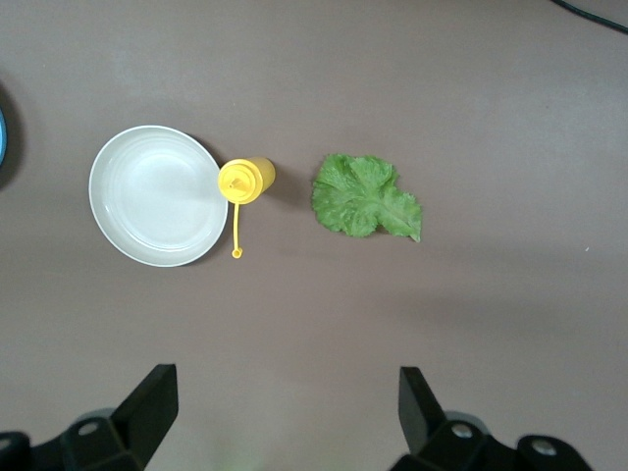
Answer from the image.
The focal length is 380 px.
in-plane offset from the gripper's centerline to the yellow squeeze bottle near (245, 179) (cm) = 5.9 left and 9.2 up
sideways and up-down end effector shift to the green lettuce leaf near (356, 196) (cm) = 7.0 right and 7.3 up
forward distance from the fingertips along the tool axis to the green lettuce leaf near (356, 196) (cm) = 37.1
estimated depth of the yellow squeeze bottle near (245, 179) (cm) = 38.7
